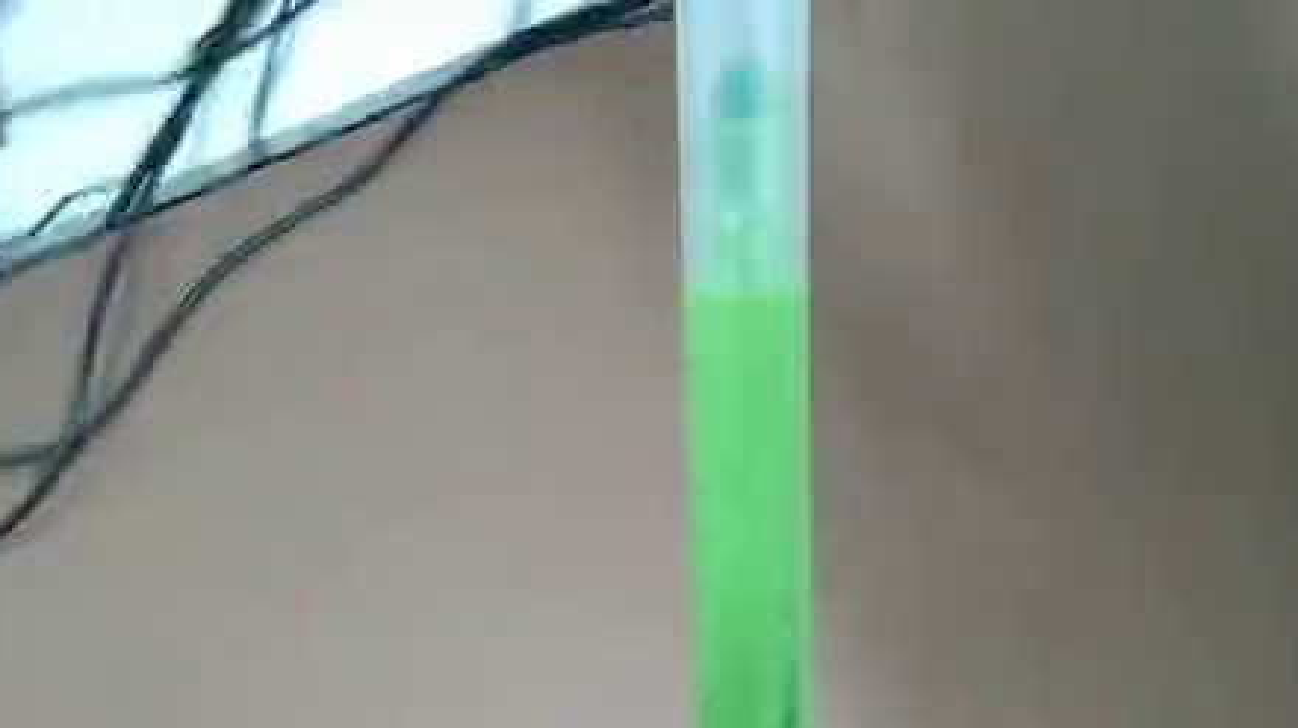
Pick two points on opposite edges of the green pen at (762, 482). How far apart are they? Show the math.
Physical size ≈ 1.4 cm
Edges: (687, 483), (808, 482)
Size in the image = √((808 - 687)² + (483 - 482)²) = 121 px
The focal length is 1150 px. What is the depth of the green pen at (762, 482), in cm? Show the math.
Depth = focal length · physical size / size in the image = 1150 · 1.4 / 121 = 13.3 cm
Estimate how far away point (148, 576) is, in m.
0.47
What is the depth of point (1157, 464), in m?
0.46
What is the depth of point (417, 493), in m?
0.47
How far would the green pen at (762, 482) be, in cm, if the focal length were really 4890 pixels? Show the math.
Depth = focal length · physical size / size in the image = 4890 · 1.4 / 121 = 56.6 cm
